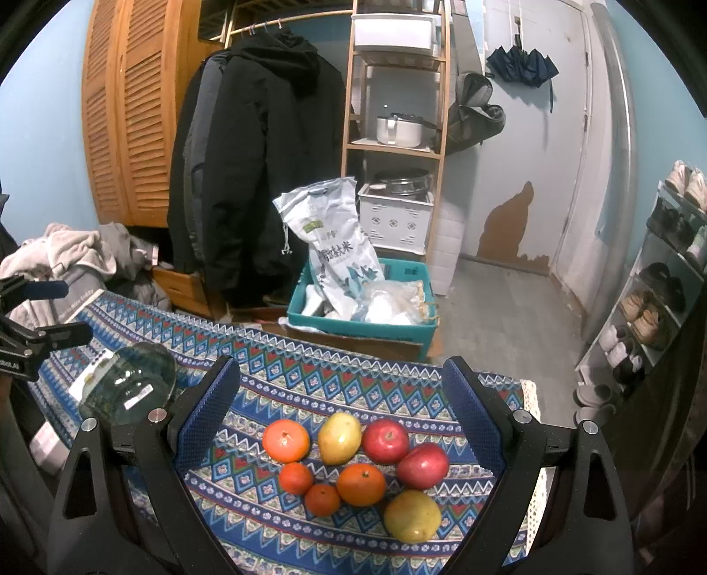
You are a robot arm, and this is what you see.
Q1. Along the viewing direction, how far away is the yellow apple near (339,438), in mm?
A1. 323 millimeters

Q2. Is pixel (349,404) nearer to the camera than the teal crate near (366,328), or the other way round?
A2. pixel (349,404)

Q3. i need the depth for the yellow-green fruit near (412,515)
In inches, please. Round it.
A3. 9 inches

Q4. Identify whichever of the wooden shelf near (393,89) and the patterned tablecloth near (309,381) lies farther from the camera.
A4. the wooden shelf

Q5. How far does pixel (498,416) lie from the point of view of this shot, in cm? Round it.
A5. 7 centimeters

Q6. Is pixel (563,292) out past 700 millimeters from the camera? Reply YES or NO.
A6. YES

